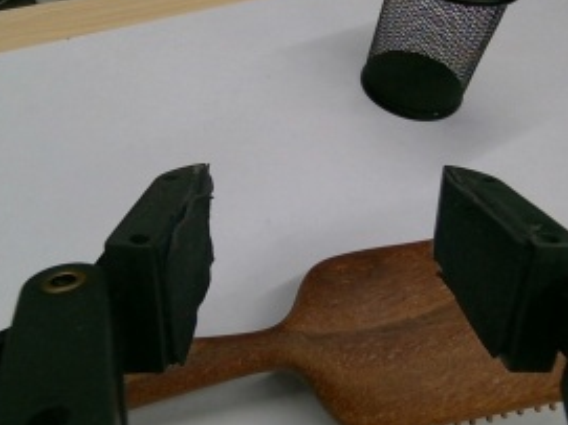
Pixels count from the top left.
| camera-to-point (470, 216) distance | 9.2 centimeters |
| measured distance point (334, 86) to point (426, 101) | 7.2 centimeters |
| far object point (55, 183) vs point (135, 419) | point (55, 183) |
| camera range to point (315, 187) | 29.0 centimeters |
| point (441, 34) distance to camera | 29.0 centimeters |
| Distance (point (135, 419), point (470, 216)) | 17.3 centimeters |
